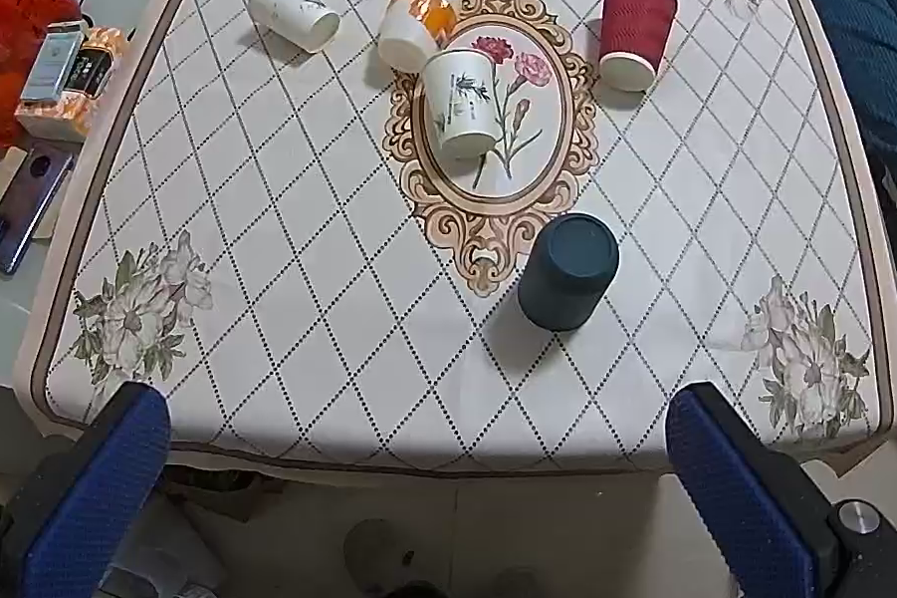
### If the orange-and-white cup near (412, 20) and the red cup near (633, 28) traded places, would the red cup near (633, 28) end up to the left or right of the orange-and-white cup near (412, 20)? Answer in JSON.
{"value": "left"}

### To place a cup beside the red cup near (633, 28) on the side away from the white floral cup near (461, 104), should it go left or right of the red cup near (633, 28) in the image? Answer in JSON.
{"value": "right"}

